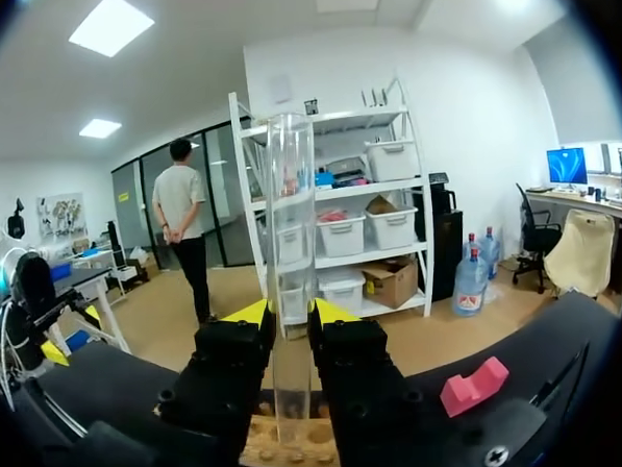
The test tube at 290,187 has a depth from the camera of 4 inches.
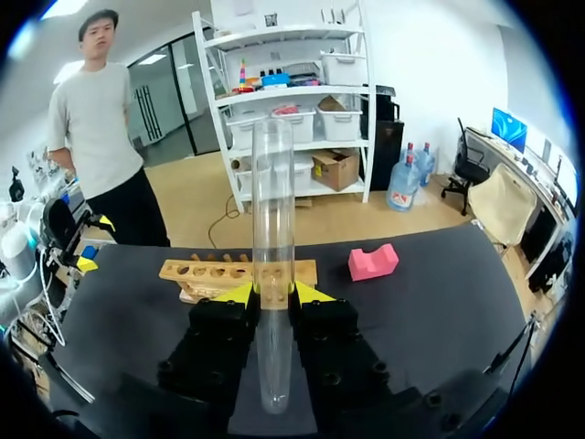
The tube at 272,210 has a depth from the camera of 4 inches.
